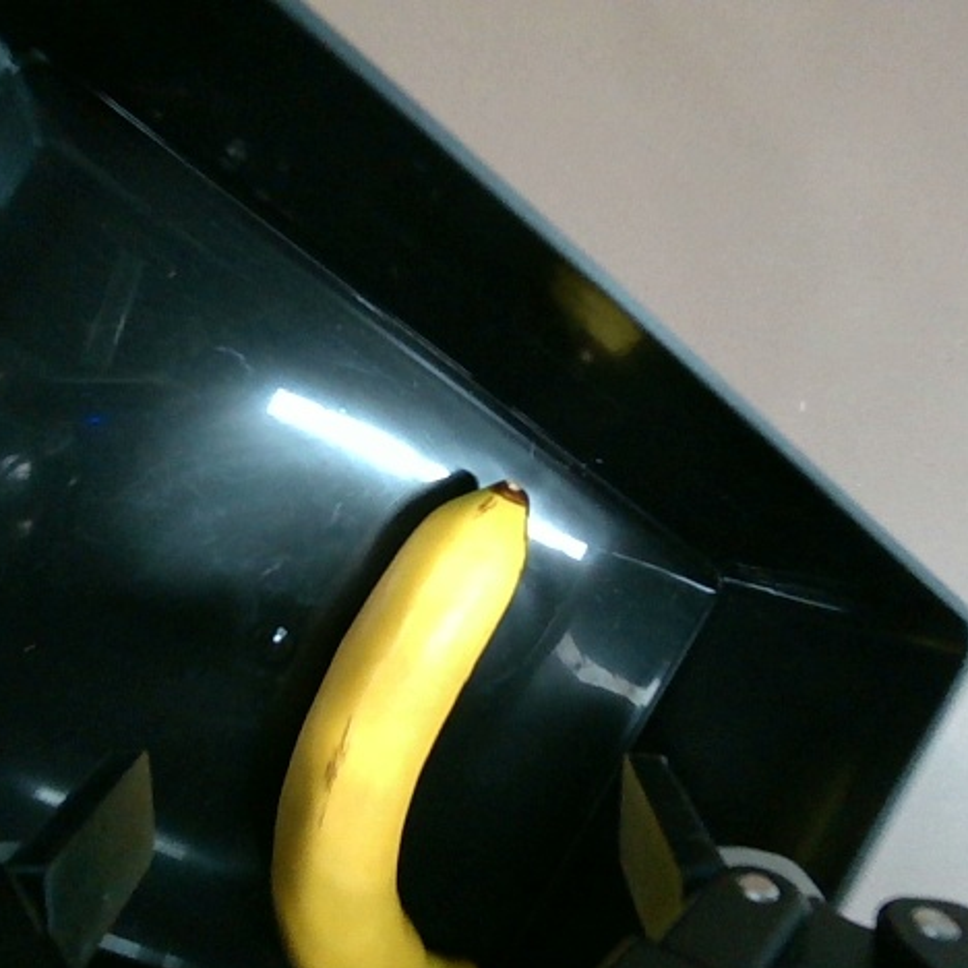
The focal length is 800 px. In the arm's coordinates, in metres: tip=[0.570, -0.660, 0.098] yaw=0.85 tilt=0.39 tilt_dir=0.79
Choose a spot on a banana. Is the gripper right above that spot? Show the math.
Banana: at (391, 724)
Spot straight below the gripper: (284, 667)
Error right in the picture ~ 0.023 m
Error up in the picture ~ -0.010 m
Picture right, in the arm's axes = (cos(yaw), sin(yaw)) = (cos(0.85), sin(0.85)) = (0.660, 0.751)
Picture up, in the arm's axes = (-sin(yaw), cos(yaw)) = (-0.751, 0.660)
Move = error right * picture right + error up * picture up = 0.023 * (0.660, 0.751) + (-0.010) * (-0.751, 0.660) = (0.023, 0.011) m
Target = tip + move = (0.570, -0.660) + (0.023, 0.011) = (0.593, -0.649) m
Length of the move = sqrt(0.023**2 + 0.011**2) = 0.025 m
Lined up (within 0.02 m)? 0.025 >= 0.02, so no
